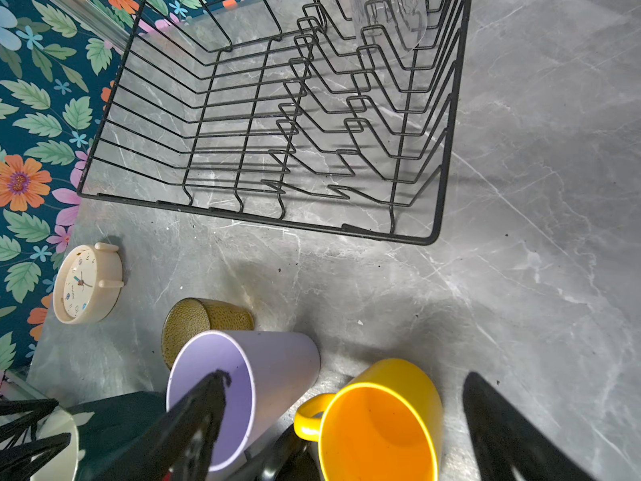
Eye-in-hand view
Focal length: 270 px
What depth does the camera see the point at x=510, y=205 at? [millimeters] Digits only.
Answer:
249
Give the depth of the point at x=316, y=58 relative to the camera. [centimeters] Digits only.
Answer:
39.1
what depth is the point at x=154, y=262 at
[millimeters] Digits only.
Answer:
471
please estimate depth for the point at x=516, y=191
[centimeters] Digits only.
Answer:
24.8
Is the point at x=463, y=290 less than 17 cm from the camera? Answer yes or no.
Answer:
No
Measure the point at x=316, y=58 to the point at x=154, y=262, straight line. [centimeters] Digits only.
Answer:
40.0
